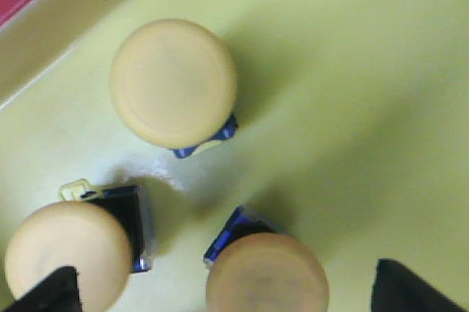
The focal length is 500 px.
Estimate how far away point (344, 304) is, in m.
0.23
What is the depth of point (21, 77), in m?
0.22
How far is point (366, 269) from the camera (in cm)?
22.9
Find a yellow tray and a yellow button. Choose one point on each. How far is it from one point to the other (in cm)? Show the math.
Yellow tray: pixel (394, 53), depth ≈ 22.5 cm
Yellow button: pixel (173, 70), depth ≈ 15.1 cm
Difference in the image plane ≈ 9.4 cm
Depth difference = 22.5 − 15.1 = 7.4 cm
Total distance = √(difference in the image plane² + depth difference²) = √(9.4² + 7.4²) = 12.0 cm
